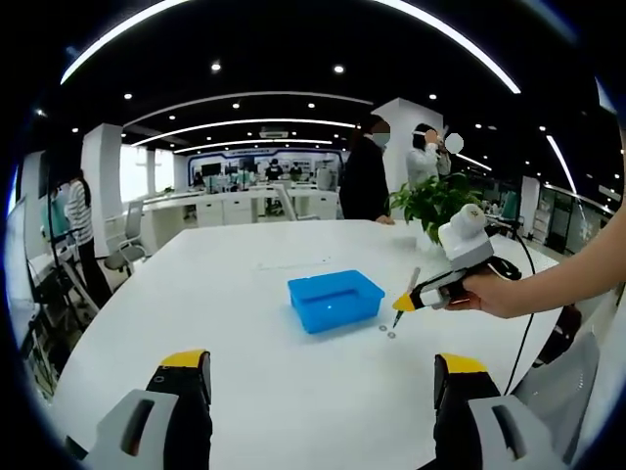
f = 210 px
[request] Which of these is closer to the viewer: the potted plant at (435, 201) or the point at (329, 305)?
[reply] the point at (329, 305)
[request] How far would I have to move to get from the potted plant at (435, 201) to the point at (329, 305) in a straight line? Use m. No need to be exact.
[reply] 0.52 meters
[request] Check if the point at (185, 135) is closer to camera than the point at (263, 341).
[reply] no
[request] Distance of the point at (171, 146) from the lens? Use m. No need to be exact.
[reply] 4.21 meters
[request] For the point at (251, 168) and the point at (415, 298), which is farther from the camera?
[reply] the point at (251, 168)
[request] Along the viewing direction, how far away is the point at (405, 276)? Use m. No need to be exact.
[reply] 0.57 meters
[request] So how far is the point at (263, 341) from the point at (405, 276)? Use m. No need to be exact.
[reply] 0.43 meters
